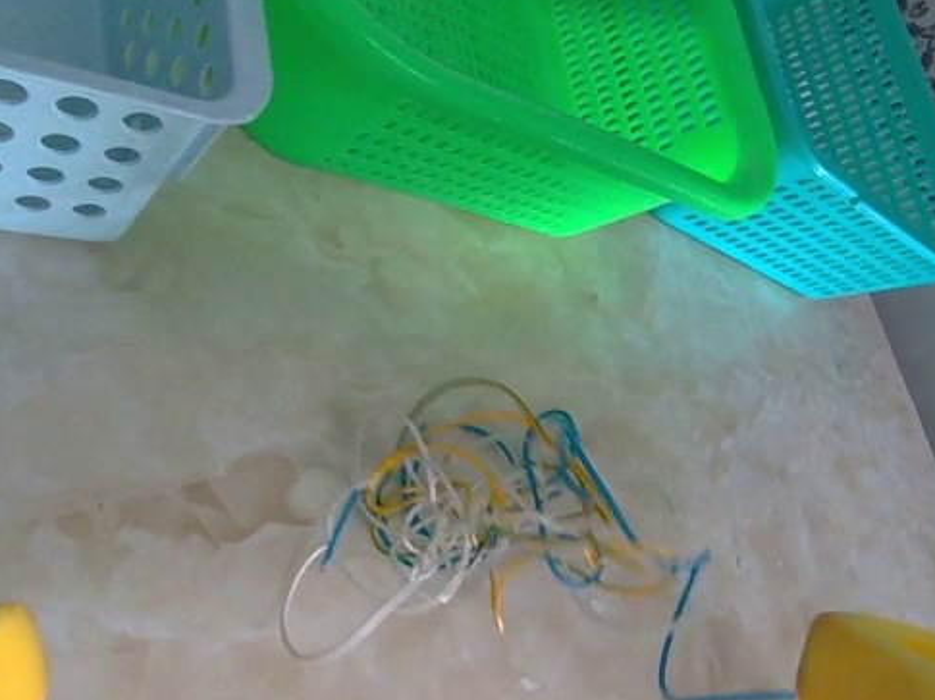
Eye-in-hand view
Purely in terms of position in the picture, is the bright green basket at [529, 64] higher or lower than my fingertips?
Higher.
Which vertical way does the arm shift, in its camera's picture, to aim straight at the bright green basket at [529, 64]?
Up.
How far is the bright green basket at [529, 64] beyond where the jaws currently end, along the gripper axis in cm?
38.1 centimeters.
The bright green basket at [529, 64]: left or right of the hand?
Right.
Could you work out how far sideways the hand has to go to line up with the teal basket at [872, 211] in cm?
Right: 22.7 centimeters.
